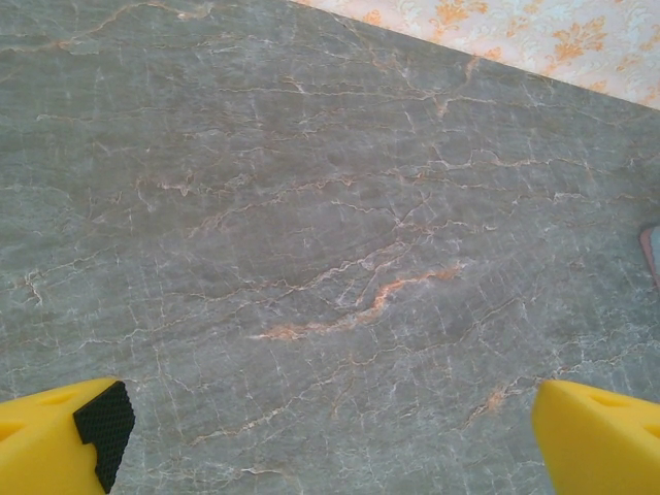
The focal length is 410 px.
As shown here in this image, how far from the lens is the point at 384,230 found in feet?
1.06

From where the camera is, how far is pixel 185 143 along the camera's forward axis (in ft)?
0.99

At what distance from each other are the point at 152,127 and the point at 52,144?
66 millimetres

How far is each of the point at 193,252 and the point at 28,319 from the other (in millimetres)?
102

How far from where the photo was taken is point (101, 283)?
25.5 centimetres

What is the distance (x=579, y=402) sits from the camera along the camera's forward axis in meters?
0.08

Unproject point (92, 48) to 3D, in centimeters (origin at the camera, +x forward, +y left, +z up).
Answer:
(31.0, 17.9, 15.4)

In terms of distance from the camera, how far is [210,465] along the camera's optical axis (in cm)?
23.7

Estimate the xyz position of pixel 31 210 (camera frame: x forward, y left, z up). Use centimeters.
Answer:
(25.8, 18.9, 2.4)

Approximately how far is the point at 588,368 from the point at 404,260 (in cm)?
17.8

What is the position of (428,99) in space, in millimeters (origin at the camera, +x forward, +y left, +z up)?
(386, -99, 142)

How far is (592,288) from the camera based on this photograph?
36.0 centimetres

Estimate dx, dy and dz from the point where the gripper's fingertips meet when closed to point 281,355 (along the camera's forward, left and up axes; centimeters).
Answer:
(17.6, 3.0, -3.6)

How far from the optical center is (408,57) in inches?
15.70

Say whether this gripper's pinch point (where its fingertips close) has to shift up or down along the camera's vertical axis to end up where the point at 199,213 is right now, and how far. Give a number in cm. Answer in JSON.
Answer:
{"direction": "up", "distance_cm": 5.9}

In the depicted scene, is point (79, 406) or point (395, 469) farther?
point (395, 469)

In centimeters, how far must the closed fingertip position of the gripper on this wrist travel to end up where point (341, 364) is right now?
19.0

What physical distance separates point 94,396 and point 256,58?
330 mm

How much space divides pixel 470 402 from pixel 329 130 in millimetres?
240

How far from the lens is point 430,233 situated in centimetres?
33.4

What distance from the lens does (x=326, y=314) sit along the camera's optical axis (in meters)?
0.29

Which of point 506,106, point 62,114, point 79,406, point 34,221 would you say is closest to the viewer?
point 79,406

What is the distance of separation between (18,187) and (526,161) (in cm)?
41.9

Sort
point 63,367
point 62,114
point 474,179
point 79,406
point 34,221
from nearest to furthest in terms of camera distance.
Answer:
point 79,406
point 63,367
point 34,221
point 62,114
point 474,179

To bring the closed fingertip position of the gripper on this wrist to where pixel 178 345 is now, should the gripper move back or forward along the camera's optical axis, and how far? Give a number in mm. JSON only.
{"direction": "forward", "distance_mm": 161}

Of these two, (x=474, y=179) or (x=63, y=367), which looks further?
(x=474, y=179)

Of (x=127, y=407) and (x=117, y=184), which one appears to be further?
(x=117, y=184)
